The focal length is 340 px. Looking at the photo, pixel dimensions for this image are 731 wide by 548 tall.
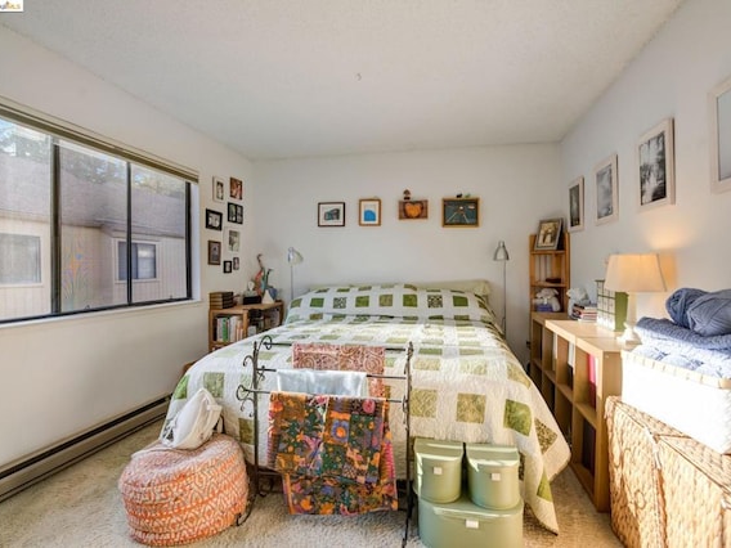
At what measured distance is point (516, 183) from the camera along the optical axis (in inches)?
138

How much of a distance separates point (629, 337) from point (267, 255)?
3.60 m

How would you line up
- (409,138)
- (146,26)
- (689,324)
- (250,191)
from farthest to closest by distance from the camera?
(250,191), (409,138), (146,26), (689,324)

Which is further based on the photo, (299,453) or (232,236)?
(232,236)

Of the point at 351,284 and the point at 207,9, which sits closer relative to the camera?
the point at 207,9

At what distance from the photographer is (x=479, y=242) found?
3.58 m

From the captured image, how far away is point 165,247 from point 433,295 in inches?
97.9

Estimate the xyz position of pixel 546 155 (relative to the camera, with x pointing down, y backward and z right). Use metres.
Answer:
(-1.24, -3.43, 1.89)

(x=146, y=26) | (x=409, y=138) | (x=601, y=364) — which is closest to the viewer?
(x=601, y=364)

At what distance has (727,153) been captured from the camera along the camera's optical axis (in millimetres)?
1272

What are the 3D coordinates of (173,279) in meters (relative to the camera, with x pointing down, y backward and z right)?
(0.05, -3.18, -1.74)

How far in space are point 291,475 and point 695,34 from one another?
2.79m

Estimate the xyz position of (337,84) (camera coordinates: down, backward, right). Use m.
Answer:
(-1.33, -2.38, -0.19)

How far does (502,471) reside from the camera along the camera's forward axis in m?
1.35

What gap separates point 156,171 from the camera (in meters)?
2.90

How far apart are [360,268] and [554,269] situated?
80.5 inches

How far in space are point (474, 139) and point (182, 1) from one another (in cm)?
260

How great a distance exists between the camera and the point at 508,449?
1.45 m

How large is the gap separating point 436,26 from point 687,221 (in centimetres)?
158

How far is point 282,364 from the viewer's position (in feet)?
6.18

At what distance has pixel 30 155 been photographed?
212 cm

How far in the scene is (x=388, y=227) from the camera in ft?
12.5

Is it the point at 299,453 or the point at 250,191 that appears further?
the point at 250,191
